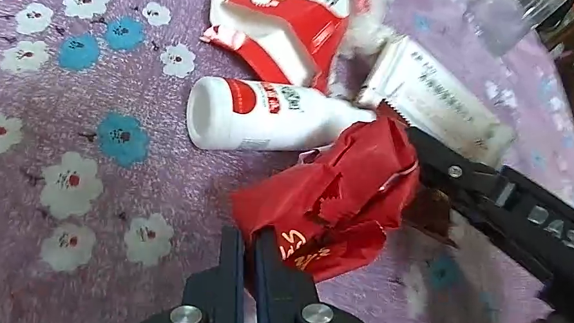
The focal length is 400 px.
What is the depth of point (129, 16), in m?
0.19
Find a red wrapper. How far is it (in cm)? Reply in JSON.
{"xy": [330, 210], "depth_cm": 13.3}
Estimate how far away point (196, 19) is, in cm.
20.9
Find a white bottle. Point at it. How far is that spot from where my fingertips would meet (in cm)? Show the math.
Where the fingertips would meet: at (240, 240), depth ≈ 13.1 cm
White bottle: at (229, 114), depth ≈ 15.1 cm
Forward = object depth - fingertip depth = 15.1 - 13.1 = 2.0 cm
Right of the fingertips ≈ -0.4 cm
Down from the fingertips ≈ -4.3 cm
Distance = √(forward² + right² + down²) = √(2.0² + (-0.4)² + (-4.3)²) = 4.8 cm
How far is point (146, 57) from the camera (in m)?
0.18
